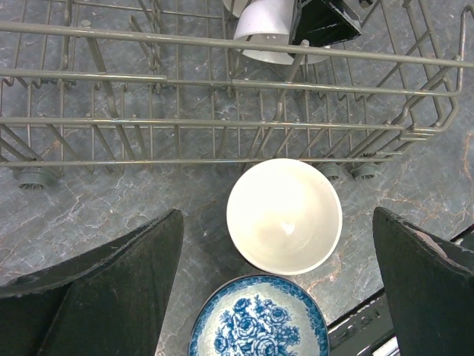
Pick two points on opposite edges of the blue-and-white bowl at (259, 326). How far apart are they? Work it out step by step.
Physical size ≈ 10.6 cm
Edges: (199, 315), (322, 315)
Apparent size = 322 − 199 = 123 px
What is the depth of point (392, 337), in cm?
39.4
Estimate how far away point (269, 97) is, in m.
0.461
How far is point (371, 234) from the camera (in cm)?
43.1
